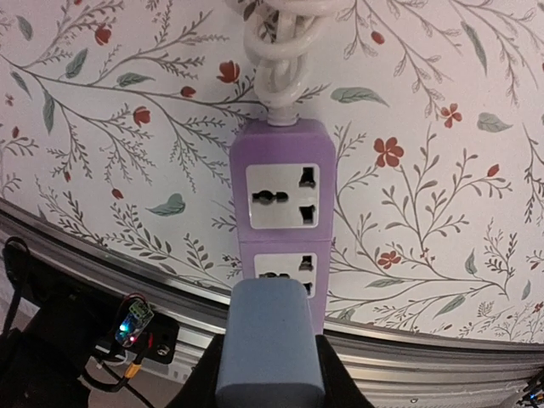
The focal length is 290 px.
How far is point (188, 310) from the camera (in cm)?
22.4
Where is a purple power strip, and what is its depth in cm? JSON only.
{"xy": [301, 144], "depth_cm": 12.6}
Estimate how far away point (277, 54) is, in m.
0.108
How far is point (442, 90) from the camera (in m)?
0.137
